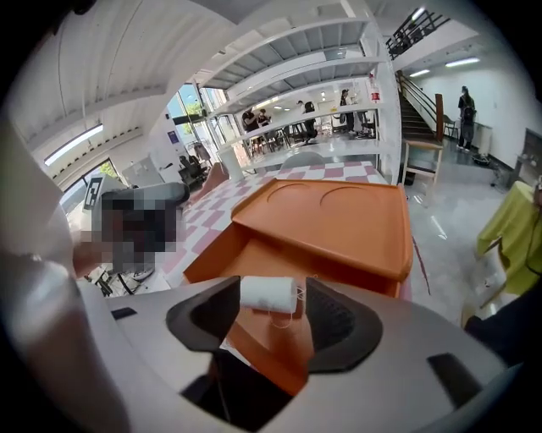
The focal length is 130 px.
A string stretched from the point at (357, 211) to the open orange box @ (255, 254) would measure 0.18 metres.
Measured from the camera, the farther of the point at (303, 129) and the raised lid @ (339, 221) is the point at (303, 129).
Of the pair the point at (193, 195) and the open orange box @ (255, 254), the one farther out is the point at (193, 195).
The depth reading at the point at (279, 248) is 0.21 metres.
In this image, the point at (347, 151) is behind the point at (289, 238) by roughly 0.94 metres.
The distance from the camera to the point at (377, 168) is 1.45 metres.
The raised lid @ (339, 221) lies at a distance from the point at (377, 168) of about 2.03 metres.
